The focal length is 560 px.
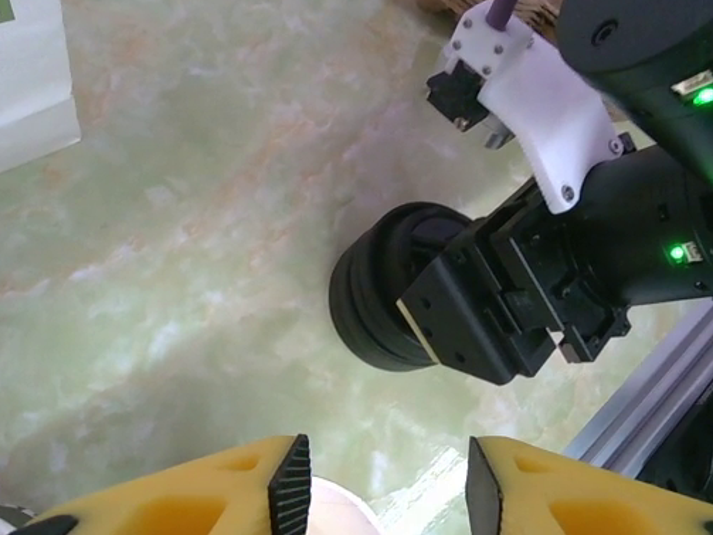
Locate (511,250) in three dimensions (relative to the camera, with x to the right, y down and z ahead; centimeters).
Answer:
(5.4, -0.6, 19.1)

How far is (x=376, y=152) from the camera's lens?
382mm

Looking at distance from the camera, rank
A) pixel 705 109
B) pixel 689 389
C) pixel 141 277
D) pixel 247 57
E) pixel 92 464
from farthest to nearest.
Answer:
pixel 689 389 > pixel 247 57 > pixel 141 277 > pixel 92 464 > pixel 705 109

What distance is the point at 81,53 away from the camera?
0.332 meters

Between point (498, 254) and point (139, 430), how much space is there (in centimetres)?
20.8

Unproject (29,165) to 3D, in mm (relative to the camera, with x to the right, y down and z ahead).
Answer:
(-178, -56, 307)

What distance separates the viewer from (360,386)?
0.336m

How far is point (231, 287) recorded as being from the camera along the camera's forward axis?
327 millimetres

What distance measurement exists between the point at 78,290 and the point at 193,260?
0.061 metres

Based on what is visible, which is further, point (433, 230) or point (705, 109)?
point (433, 230)

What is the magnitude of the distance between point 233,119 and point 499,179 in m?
0.196

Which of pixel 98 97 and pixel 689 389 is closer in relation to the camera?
pixel 98 97

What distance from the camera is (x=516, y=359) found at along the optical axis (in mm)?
220

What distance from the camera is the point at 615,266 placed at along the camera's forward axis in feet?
0.628

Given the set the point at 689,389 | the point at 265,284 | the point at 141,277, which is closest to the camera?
the point at 141,277

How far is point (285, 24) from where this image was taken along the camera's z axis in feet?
1.262

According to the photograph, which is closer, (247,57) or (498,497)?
(498,497)

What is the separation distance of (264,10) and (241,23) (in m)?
0.021

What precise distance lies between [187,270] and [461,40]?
0.670ft

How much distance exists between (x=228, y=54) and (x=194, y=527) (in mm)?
352

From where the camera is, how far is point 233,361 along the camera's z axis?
0.316m

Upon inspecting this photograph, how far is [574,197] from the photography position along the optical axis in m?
0.197

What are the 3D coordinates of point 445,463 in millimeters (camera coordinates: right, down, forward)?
(55, 120, 341)
